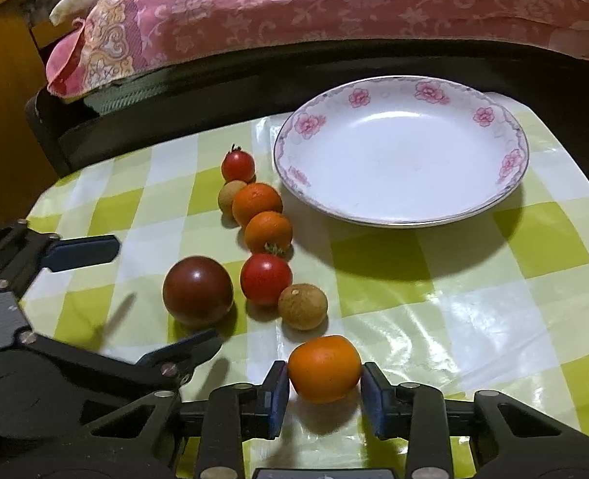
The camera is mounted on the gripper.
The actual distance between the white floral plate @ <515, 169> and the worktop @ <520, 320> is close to 100 mm.
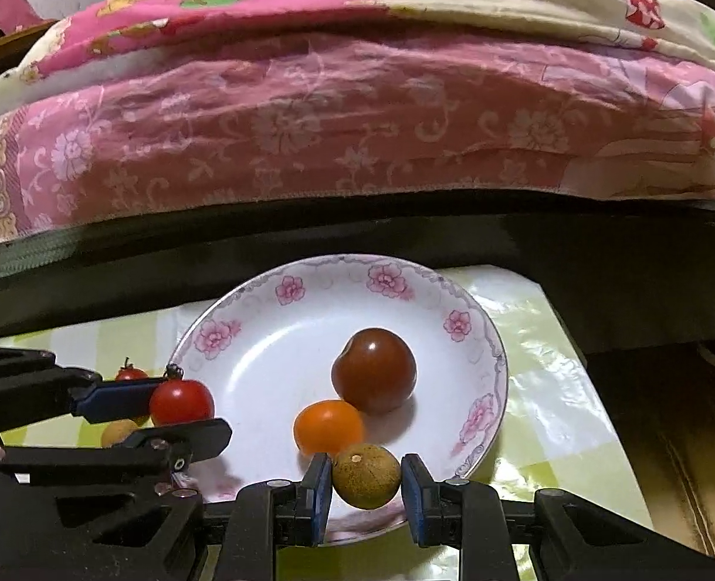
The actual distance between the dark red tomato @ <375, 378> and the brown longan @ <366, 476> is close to 77 mm.
